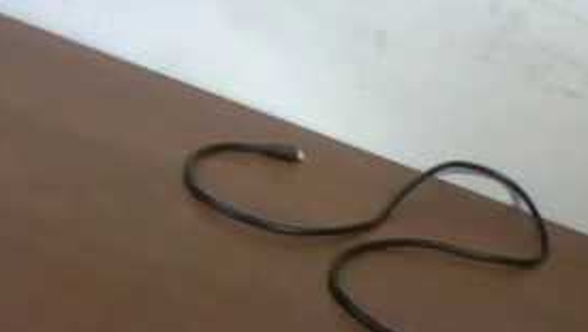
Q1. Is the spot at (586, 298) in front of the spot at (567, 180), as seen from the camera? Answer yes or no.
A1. yes

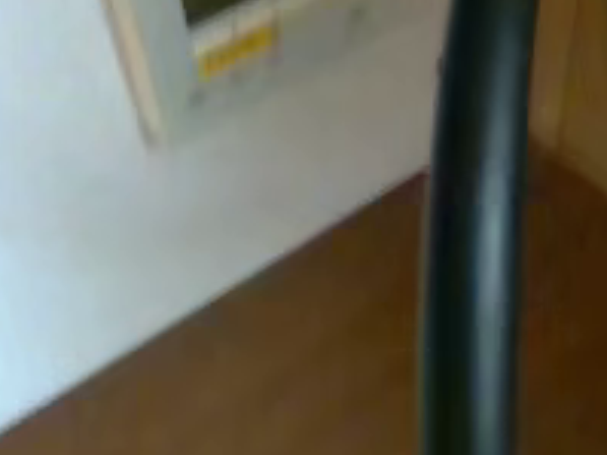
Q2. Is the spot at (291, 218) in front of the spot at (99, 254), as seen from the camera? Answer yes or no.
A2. no

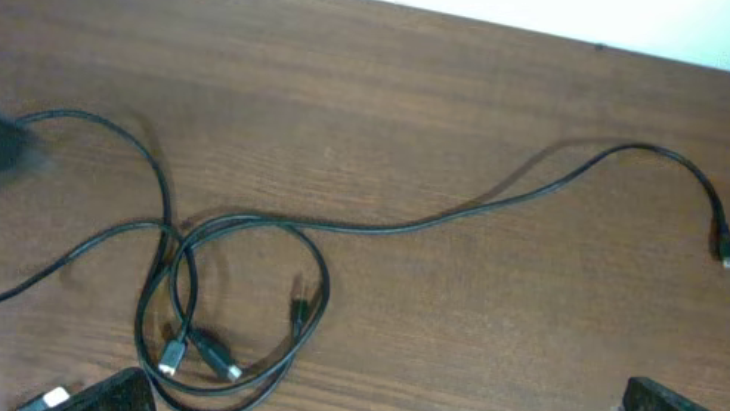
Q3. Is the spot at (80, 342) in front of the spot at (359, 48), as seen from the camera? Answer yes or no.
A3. yes

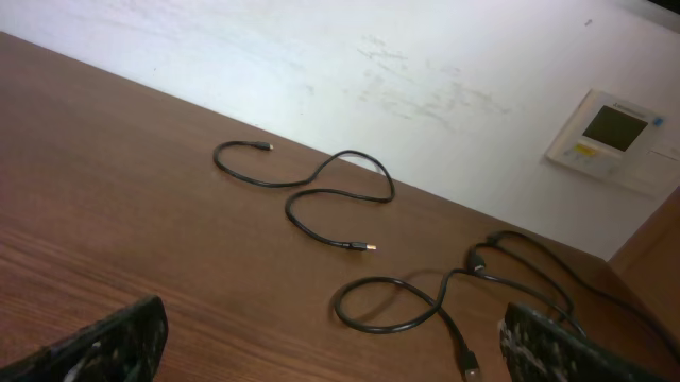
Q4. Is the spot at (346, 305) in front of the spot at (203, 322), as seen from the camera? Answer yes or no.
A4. no

